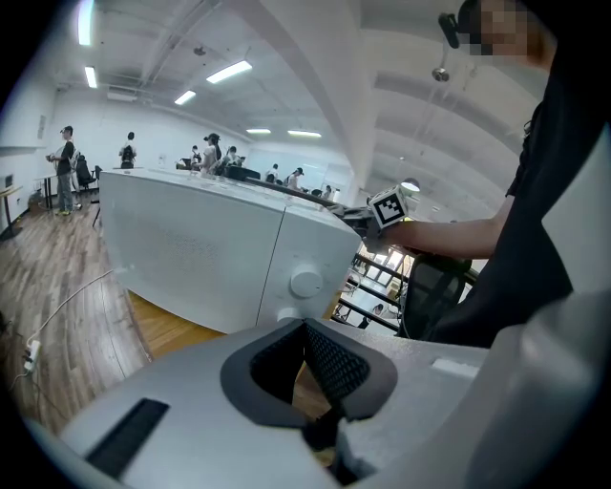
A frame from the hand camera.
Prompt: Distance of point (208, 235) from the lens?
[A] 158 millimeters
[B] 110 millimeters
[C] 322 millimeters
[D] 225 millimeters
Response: A

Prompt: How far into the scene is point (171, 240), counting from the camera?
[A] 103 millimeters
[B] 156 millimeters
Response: B

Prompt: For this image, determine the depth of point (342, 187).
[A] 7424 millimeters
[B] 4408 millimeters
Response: B

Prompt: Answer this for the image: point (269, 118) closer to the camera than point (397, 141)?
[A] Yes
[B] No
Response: B

